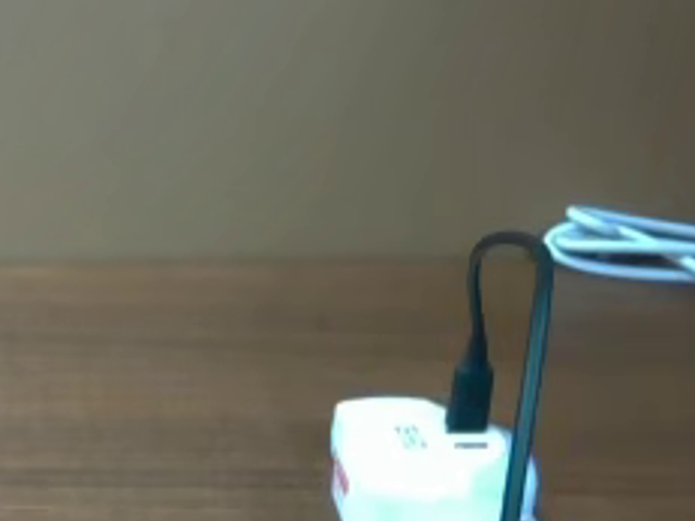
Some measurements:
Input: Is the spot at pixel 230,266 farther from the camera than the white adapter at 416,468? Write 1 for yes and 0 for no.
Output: 1
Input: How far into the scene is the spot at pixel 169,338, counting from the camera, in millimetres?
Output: 541 mm
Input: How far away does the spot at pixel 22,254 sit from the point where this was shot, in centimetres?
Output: 61 cm
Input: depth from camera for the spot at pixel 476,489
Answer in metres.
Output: 0.36 m
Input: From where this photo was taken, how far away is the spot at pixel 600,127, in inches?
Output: 27 in
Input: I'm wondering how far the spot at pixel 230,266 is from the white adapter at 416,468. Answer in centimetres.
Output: 31 cm
